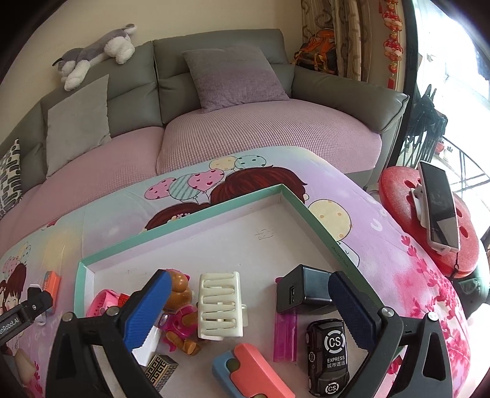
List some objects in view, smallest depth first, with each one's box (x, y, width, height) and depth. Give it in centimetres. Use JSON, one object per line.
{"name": "white plastic soap dish", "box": [198, 271, 50, 70], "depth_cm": 11.5}
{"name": "black power adapter", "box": [276, 265, 59, 49], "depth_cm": 11.8}
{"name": "purple plastic strip", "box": [273, 312, 24, 50], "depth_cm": 12.7}
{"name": "white shallow box", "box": [74, 185, 308, 213], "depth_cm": 21.7}
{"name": "purple pillow", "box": [183, 44, 106, 69], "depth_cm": 64.0}

